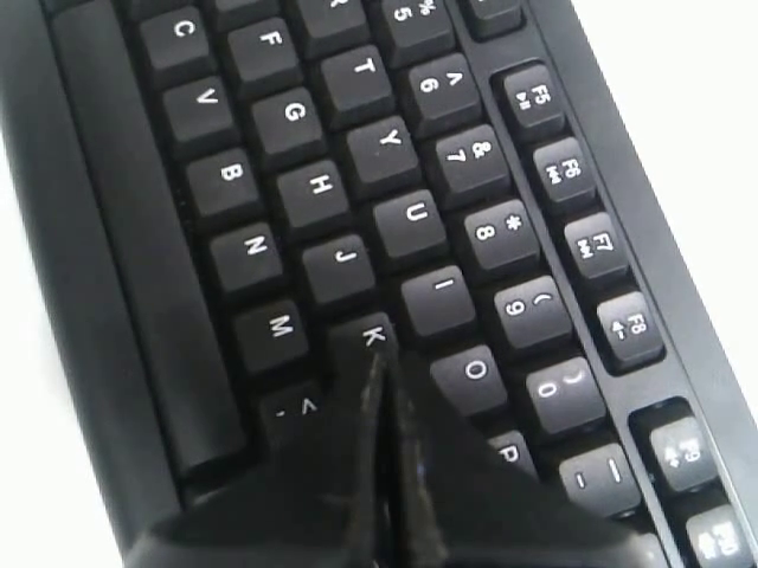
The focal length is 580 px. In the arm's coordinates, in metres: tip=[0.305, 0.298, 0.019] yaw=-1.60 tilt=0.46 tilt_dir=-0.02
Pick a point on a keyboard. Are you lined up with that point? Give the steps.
Keyboard: at (297, 118)
Going straight down, the gripper lands at: (384, 417)
Error right in the picture ≈ -0.022 m
Error up in the picture ≈ 0.068 m
Picture right, in the arm's axes = (cos(yaw), sin(yaw)) = (cos(-1.60), sin(-1.60)) = (-0.029, -1.000)
Picture up, in the arm's axes = (-sin(yaw), cos(yaw)) = (1.000, -0.029)
Move = error right × picture right + error up × picture up = -0.022 × (-0.029, -1.000) + 0.068 × (1.000, -0.029) = (0.069, 0.020) m
Goal = tip + move = (0.305, 0.298) + (0.069, 0.020) = (0.374, 0.318) m
Length of the move = √(0.069² + 0.020²) = 0.072 m
Lined up (within 0.02 m)? 0.072 ≥ 0.02, so no
